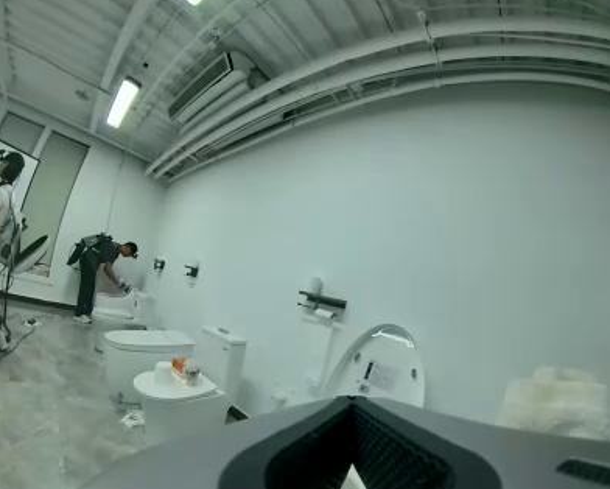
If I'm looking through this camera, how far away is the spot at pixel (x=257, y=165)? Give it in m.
approx. 2.42 meters

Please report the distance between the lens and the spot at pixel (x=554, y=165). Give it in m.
approx. 0.79 meters

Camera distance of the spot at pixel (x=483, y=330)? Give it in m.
approx. 0.79 meters

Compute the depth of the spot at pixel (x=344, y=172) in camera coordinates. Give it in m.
approx. 1.64 meters

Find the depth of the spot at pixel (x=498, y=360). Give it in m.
approx. 0.70 meters

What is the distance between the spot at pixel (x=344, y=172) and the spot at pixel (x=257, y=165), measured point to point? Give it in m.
approx. 1.12 meters

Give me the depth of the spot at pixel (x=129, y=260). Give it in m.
approx. 3.62 meters

